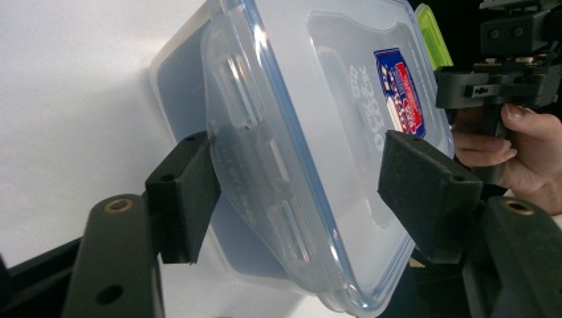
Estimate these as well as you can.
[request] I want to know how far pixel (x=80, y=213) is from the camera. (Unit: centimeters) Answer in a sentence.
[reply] It's roughly 9.5 cm from the lens.
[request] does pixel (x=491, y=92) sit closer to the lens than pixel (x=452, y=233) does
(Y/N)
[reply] N.
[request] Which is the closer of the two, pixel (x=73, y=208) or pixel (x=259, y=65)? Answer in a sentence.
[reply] Pixel (x=259, y=65) is closest.
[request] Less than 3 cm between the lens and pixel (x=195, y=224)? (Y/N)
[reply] N.
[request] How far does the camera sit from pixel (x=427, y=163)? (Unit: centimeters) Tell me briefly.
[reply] Maybe 6.8 cm.
